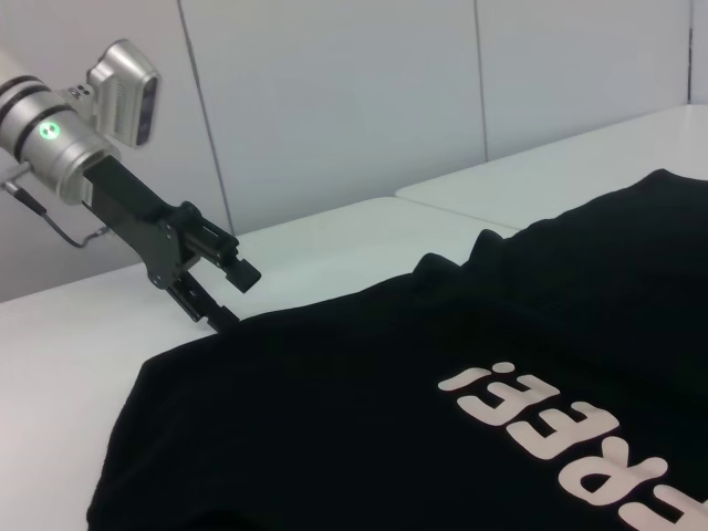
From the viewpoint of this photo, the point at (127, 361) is 20.5 in away.
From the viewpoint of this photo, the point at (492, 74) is 39.0 in away.
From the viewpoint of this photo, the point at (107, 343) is 22.0 in away.
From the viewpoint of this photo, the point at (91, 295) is 26.5 in away.
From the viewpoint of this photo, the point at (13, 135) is 18.9 in away.
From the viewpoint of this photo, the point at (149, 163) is 32.4 in away.
